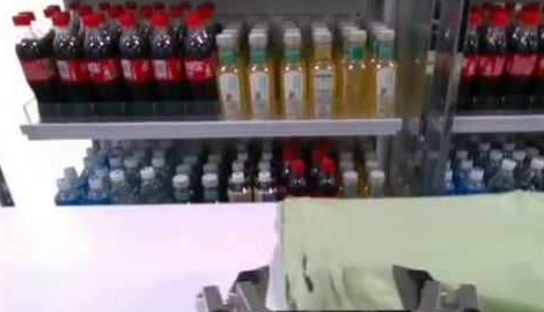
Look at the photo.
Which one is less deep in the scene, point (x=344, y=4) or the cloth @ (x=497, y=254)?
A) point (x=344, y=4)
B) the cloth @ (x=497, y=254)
B)

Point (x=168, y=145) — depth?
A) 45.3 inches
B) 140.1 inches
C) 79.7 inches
A)

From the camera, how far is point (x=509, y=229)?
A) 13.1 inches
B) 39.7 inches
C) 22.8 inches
A)

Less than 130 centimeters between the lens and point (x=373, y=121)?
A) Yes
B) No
A)

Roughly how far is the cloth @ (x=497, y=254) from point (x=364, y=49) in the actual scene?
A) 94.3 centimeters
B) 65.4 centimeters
B)

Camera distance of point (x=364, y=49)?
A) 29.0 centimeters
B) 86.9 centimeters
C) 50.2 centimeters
B)

